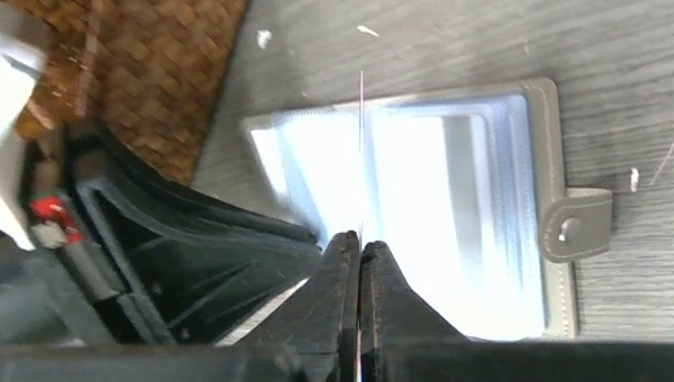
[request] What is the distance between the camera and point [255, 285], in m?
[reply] 0.261 metres.
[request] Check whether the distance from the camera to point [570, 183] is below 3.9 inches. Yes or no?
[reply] No.
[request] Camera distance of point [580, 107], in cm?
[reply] 19.6 centimetres.
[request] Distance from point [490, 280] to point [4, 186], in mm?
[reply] 175 millimetres.
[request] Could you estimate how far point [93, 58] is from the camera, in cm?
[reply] 23.7 centimetres.
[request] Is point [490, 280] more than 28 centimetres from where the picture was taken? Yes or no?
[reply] No.
